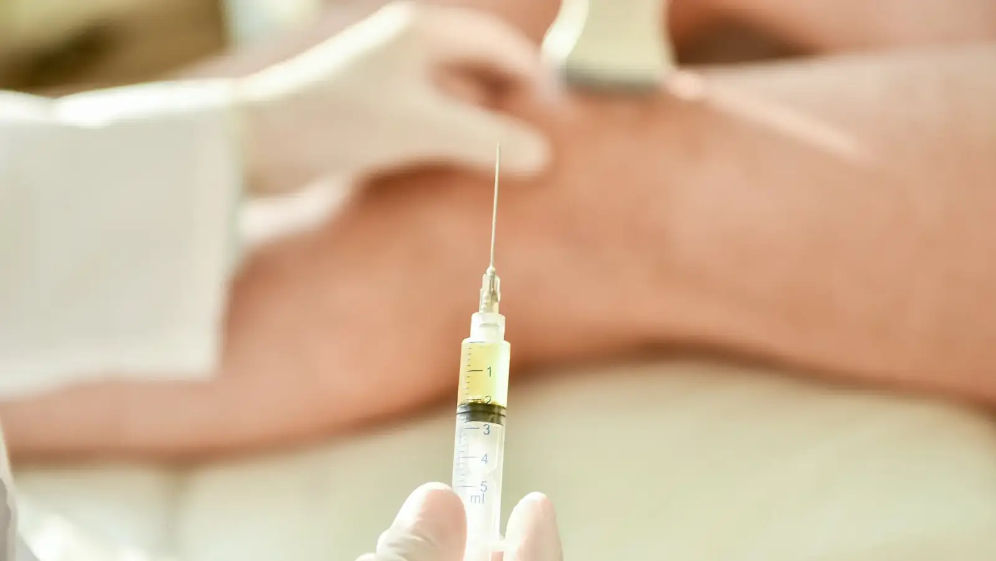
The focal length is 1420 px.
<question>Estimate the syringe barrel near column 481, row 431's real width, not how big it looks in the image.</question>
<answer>1.2 cm</answer>
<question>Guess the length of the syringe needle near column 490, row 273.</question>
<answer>I'd guess 4.5 cm.</answer>
